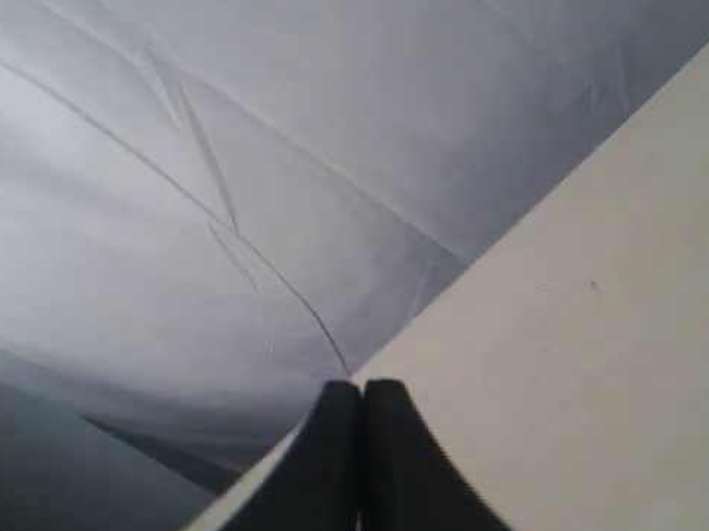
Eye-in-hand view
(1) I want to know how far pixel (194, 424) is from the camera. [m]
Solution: From the viewpoint of this photo, pixel (194, 424) is 1.099 m away.
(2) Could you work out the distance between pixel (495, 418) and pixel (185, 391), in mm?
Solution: From pixel (495, 418) to pixel (185, 391) it is 634 mm.
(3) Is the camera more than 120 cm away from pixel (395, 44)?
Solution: nope
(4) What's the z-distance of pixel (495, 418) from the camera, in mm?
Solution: The camera is separated from pixel (495, 418) by 529 mm.
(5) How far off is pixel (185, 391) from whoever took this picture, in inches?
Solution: The camera sees pixel (185, 391) at a depth of 41.6 in.
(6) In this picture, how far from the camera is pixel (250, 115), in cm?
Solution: From the viewpoint of this photo, pixel (250, 115) is 80.0 cm away.
